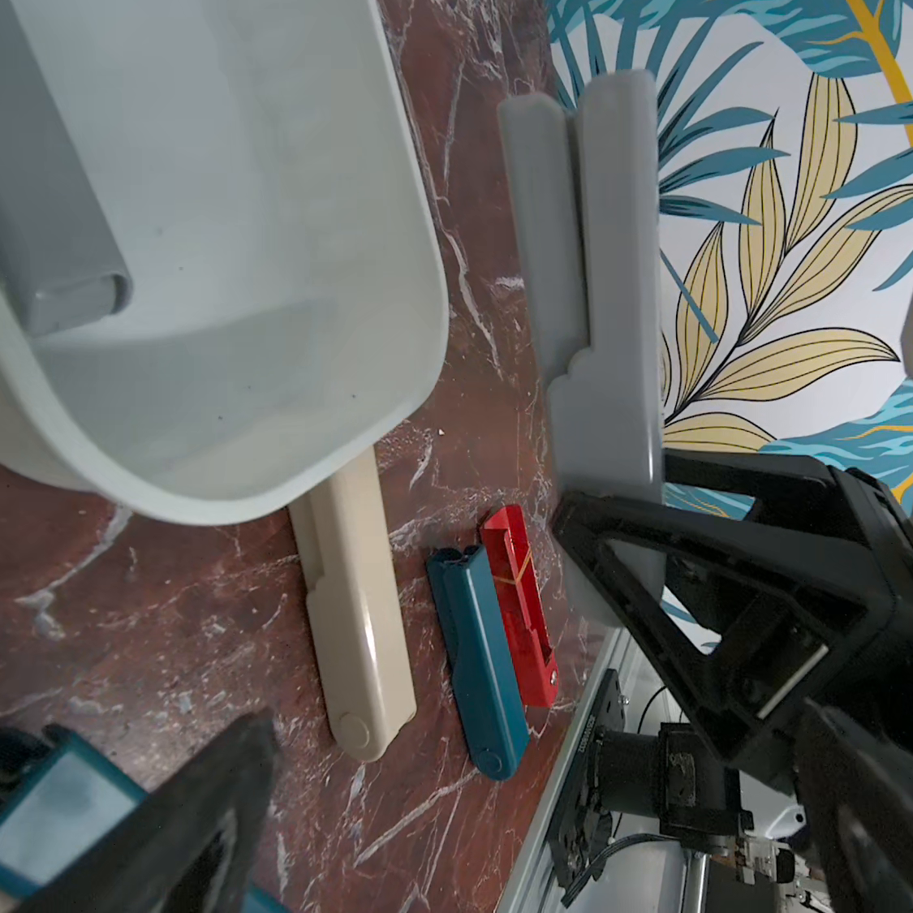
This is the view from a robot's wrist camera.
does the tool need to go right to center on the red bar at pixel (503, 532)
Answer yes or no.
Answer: No
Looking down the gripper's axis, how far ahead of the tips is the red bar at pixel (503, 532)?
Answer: 237 mm.
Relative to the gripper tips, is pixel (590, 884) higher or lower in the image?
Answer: Lower.
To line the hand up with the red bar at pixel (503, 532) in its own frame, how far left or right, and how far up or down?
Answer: 21 mm to the left, 140 mm down.
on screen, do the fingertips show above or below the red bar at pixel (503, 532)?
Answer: Below.
